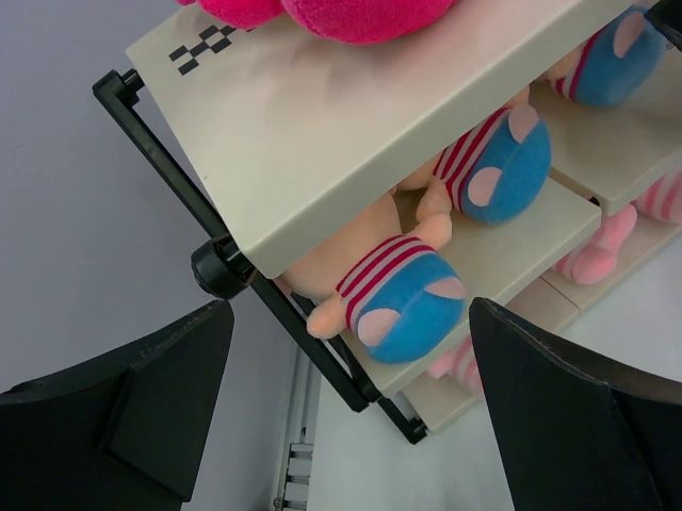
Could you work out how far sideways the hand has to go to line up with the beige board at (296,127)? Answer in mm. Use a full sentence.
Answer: The lateral move that lines the hand up with the beige board at (296,127) is 24 mm left.
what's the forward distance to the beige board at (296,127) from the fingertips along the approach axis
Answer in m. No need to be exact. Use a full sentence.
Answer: Projected onto the approach axis, the distance from the fingertips to the beige board at (296,127) comes to 0.08 m.
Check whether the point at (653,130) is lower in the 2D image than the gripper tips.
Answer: No.
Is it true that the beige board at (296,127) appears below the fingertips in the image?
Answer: No.
